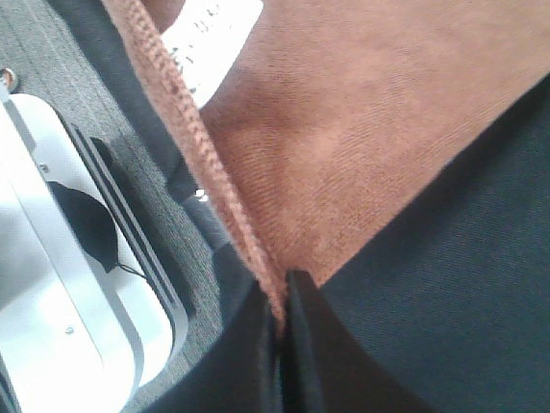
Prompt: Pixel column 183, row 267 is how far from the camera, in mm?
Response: Approximately 1055mm.

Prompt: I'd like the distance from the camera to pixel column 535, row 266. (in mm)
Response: 351mm or so.

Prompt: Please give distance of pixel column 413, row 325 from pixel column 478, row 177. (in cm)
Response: My estimate is 11.9cm.

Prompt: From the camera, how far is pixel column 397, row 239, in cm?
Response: 35.4cm, roughly.

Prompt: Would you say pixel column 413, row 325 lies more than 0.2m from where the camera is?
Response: Yes

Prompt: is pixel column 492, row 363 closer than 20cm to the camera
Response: No

